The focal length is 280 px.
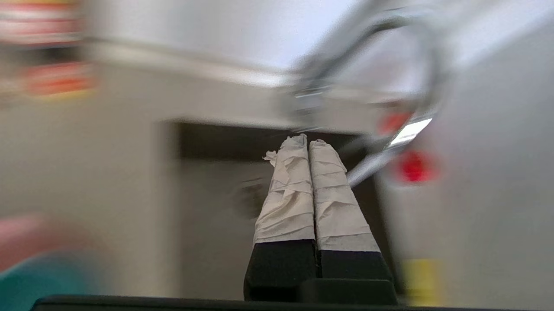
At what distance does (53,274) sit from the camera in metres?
0.34

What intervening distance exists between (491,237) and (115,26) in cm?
80.3

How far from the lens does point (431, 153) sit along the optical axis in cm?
68.0

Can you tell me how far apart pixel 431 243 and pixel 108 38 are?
0.80 m

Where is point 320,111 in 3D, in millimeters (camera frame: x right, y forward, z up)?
(99, 654, 111)

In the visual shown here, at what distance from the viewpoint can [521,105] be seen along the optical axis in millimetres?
532

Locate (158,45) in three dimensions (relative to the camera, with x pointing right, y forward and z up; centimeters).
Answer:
(-20.0, 47.0, 19.3)

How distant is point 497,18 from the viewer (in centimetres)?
52.0

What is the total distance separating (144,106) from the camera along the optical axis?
1.584ft

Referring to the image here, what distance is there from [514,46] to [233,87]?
0.56 meters

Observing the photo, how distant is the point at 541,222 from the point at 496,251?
100mm

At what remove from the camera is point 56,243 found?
360 millimetres

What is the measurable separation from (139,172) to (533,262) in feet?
2.37

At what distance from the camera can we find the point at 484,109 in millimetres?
584

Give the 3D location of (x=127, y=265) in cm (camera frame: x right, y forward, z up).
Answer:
(-21.0, 39.1, -14.9)

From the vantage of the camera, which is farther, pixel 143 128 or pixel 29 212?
pixel 143 128

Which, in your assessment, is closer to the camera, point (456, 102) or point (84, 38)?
point (84, 38)

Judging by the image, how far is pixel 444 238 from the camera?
25.79 inches

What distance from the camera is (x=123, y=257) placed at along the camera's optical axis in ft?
1.28

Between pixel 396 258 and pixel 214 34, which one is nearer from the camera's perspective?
pixel 214 34

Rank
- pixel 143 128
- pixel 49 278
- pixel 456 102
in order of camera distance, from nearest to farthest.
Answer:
pixel 49 278, pixel 143 128, pixel 456 102

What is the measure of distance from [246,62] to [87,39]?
0.26 m

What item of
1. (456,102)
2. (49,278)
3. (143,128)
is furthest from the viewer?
(456,102)
